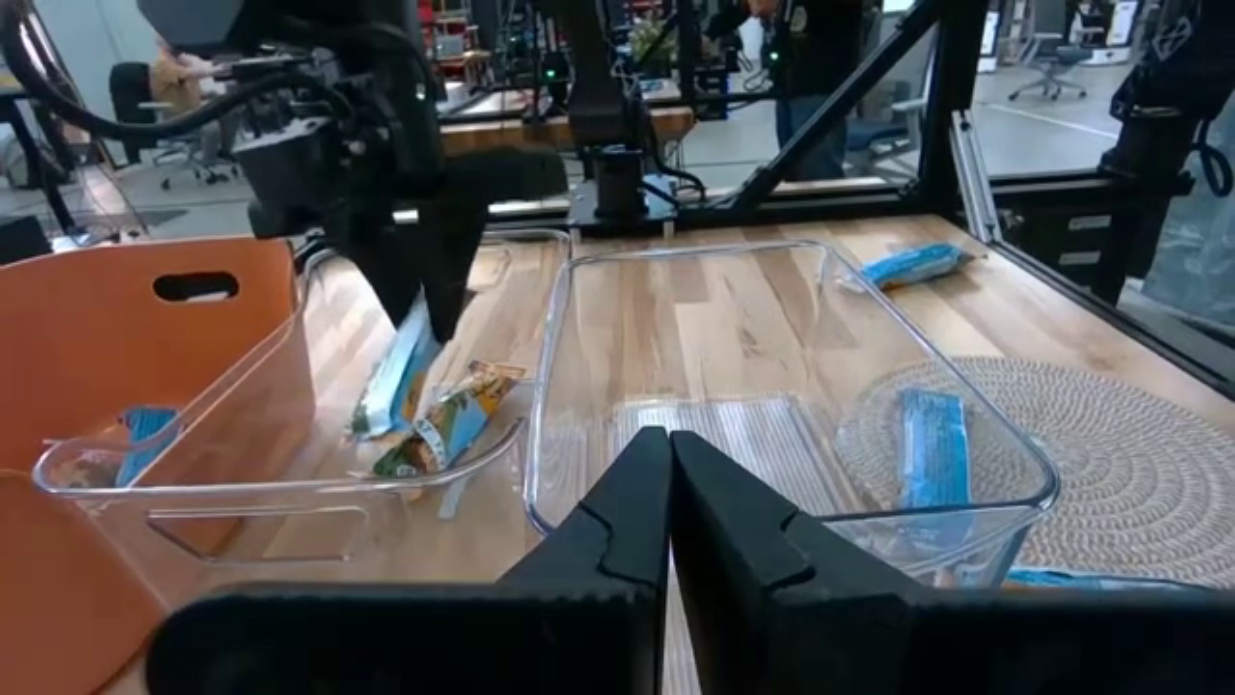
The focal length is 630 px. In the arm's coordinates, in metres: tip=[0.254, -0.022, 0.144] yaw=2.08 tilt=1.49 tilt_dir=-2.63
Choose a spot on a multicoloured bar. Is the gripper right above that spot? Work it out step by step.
Multicoloured bar: at (454, 416)
Spot straight below the gripper: below the picture
Error right in the picture ≈ -0.121 m
Error up in the picture ≈ 0.234 m
Picture right, in the arm's axes = (cos(yaw), sin(yaw)) = (cos(2.08), sin(2.08)) = (-0.487, 0.873)
Picture up, in the arm's axes = (-sin(yaw), cos(yaw)) = (-0.873, -0.487)
Move = error right · picture right + error up · picture up = -0.121 · (-0.487, 0.873) + 0.234 · (-0.873, -0.487) = (-0.145, -0.220) m
New position = tip + move = (0.254, -0.022) + (-0.145, -0.220) = (0.109, -0.242) m
Length of the move = √((-0.145)² + (-0.220)²) = 0.263 m
Lined up (within 0.02 m)? 0.263 ≥ 0.02, so no
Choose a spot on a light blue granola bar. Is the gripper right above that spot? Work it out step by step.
Light blue granola bar: at (396, 373)
Spot straight below the gripper: below the picture
Error right in the picture ≈ -0.139 m
Error up in the picture ≈ 0.208 m
Picture right, in the arm's axes = (cos(yaw), sin(yaw)) = (cos(2.08), sin(2.08)) = (-0.487, 0.873)
Picture up, in the arm's axes = (-sin(yaw), cos(yaw)) = (-0.873, -0.487)
Move = error right · picture right + error up · picture up = -0.139 · (-0.487, 0.873) + 0.208 · (-0.873, -0.487) = (-0.114, -0.223) m
New position = tip + move = (0.254, -0.022) + (-0.114, -0.223) = (0.140, -0.245) m
Length of the move = √((-0.114)² + (-0.223)²) = 0.250 m
Lined up (within 0.02 m)? 0.250 ≥ 0.02, so no
